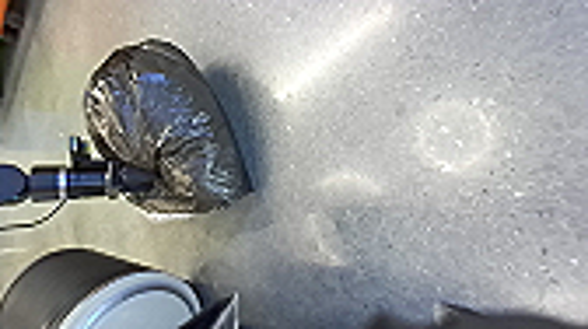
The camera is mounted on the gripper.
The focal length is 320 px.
the black trash bag at (x=159, y=131) camera depth - 0.507 m
the black trash bag at (x=159, y=131) width estimate - 0.211 m
